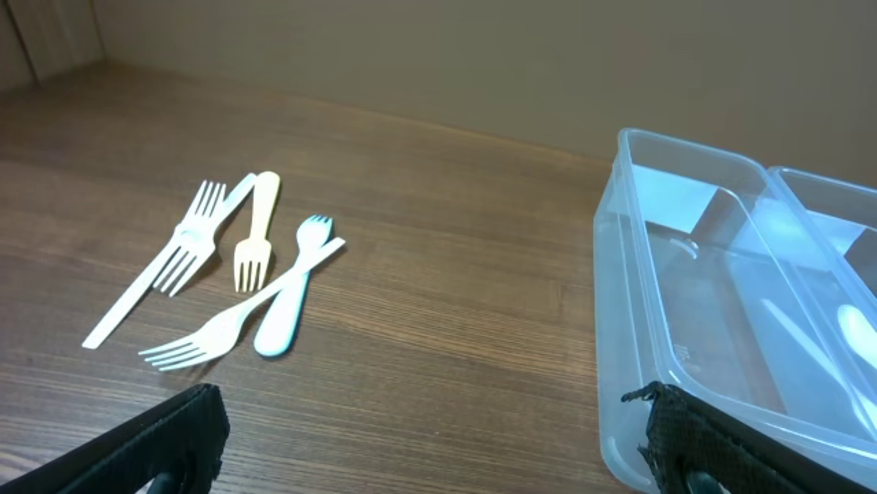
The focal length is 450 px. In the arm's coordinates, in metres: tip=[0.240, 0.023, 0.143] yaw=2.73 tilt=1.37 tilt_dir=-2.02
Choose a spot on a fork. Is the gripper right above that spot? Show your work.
Fork: at (208, 343)
Where the gripper would land: below the picture
Error right in the picture ≈ -0.121 m
Error up in the picture ≈ 0.128 m
Picture right, in the arm's axes = (cos(yaw), sin(yaw)) = (cos(2.73), sin(2.73)) = (-0.916, 0.400)
Picture up, in the arm's axes = (-sin(yaw), cos(yaw)) = (-0.400, -0.916)
Move = error right · picture right + error up · picture up = -0.121 · (-0.916, 0.400) + 0.128 · (-0.400, -0.916) = (0.060, -0.166) m
Goal = tip + move = (0.240, 0.023) + (0.060, -0.166) = (0.300, -0.143) m
Distance to move = √(0.060² + (-0.166)²) = 0.177 m
Lined up (within 0.02 m)? 0.177 ≥ 0.02, so no
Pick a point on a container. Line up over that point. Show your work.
Container: at (726, 288)
Where the gripper would land: below the picture
Error right in the picture ≈ 0.296 m
Error up in the picture ≈ 0.248 m
Picture right, in the arm's axes = (cos(yaw), sin(yaw)) = (cos(2.73), sin(2.73)) = (-0.916, 0.400)
Picture up, in the arm's axes = (-sin(yaw), cos(yaw)) = (-0.400, -0.916)
Move = error right · picture right + error up · picture up = 0.296 · (-0.916, 0.400) + 0.248 · (-0.400, -0.916) = (-0.370, -0.109) m
Goal = tip + move = (0.240, 0.023) + (-0.370, -0.109) = (-0.130, -0.086) m
Distance to move = √((-0.370)² + (-0.109)²) = 0.386 m
Lined up before moving (within 0.02 m)? 0.386 ≥ 0.02, so no
